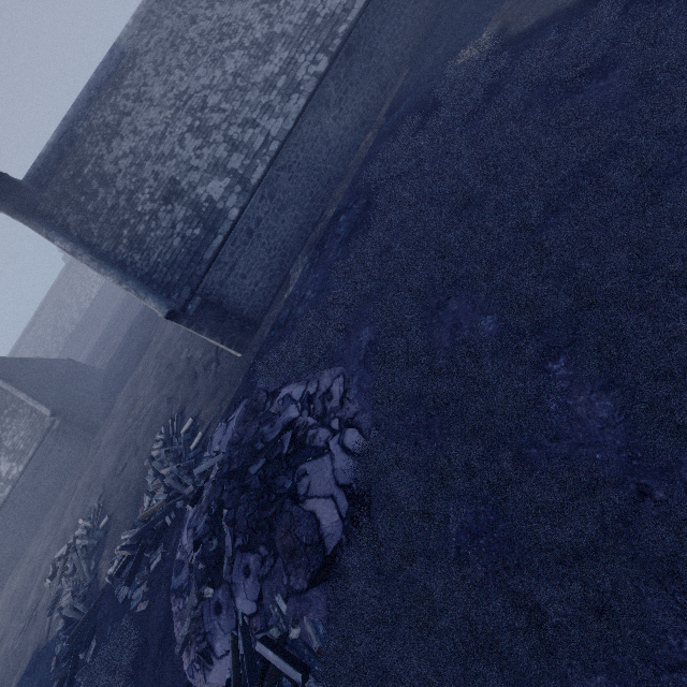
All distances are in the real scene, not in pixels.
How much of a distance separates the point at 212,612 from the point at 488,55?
57.3 ft

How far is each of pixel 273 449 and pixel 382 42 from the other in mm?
16734

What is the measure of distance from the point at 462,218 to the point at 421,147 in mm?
4237

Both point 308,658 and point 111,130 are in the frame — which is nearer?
point 308,658

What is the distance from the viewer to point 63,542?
19.7 metres

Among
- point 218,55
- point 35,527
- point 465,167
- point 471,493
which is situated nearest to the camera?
point 471,493

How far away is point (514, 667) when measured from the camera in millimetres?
3992

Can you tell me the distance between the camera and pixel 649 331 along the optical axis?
14.9ft

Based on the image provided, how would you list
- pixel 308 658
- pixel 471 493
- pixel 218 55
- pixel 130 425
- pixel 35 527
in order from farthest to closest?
pixel 35 527, pixel 130 425, pixel 218 55, pixel 308 658, pixel 471 493

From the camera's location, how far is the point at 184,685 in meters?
8.05

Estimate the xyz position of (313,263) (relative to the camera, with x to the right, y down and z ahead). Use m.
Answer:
(-1.13, -3.06, 13.12)

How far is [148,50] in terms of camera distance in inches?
569

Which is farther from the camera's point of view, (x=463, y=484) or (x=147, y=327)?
(x=147, y=327)

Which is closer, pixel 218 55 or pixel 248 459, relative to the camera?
pixel 248 459

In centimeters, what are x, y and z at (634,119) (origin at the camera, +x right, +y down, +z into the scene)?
(514, -395, 605)

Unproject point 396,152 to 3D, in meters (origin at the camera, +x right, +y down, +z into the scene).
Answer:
(1.80, -6.47, 11.66)

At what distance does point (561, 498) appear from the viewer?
14.4ft

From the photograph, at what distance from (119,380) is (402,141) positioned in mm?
28572

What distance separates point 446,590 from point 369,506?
7.03 ft

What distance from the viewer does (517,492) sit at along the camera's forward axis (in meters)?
4.86

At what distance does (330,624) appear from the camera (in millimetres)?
6152

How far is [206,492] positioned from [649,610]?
10117 mm

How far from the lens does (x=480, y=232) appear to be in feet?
24.6
